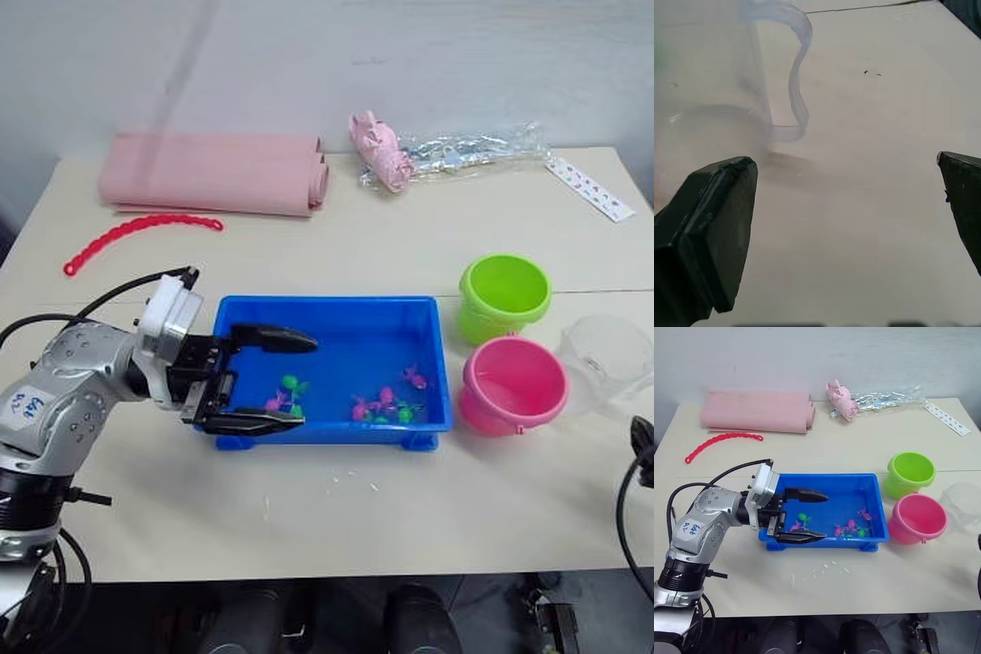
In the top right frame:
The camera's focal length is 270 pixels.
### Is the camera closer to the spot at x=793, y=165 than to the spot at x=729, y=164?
no

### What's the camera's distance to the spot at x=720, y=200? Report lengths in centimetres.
6.7 cm

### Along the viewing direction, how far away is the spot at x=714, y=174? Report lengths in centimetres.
7.3 cm

